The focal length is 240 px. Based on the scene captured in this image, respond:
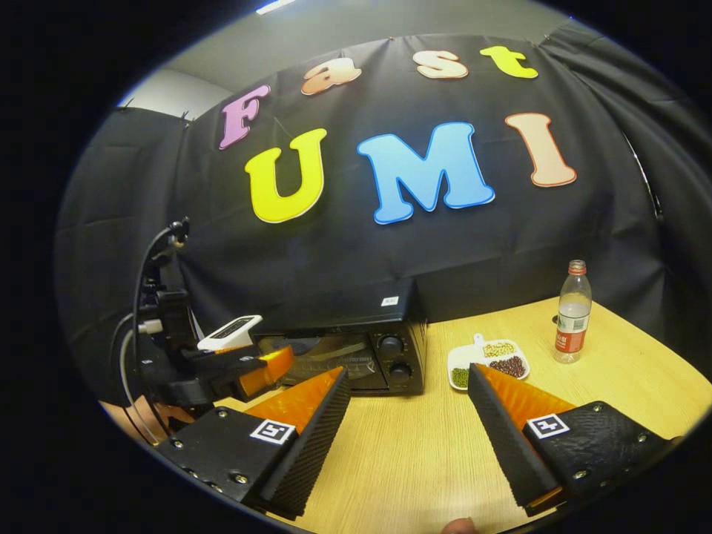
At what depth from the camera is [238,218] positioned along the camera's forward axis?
77.2 centimetres

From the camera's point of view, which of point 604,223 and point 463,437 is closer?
point 463,437

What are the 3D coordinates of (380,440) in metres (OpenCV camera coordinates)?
(0.020, 0.305, 0.276)

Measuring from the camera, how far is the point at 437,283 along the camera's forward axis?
0.614 meters

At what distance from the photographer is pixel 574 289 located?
25.1 cm

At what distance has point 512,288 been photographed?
55.3 centimetres

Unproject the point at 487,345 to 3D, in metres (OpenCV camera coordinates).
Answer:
(0.280, 0.197, 0.433)

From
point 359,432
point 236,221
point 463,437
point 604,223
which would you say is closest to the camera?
point 463,437

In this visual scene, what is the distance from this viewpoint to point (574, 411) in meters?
0.045

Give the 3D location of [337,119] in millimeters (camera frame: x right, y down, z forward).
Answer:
(-85, -517, 608)

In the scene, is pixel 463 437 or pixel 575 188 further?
pixel 575 188

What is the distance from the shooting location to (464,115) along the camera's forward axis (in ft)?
1.634

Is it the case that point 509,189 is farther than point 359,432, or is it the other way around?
point 509,189

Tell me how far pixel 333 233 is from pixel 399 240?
0.191m

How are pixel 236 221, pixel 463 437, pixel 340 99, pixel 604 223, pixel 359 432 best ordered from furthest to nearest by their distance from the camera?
pixel 236 221 → pixel 340 99 → pixel 604 223 → pixel 359 432 → pixel 463 437

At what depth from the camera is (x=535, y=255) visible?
51.2cm

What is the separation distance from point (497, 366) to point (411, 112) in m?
0.767

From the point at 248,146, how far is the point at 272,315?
0.701 m

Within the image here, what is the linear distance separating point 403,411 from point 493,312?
43.2 cm

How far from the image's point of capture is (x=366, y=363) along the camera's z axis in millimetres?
380

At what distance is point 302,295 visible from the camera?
752mm

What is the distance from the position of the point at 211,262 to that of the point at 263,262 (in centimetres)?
30.1

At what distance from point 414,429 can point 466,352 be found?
0.231 m
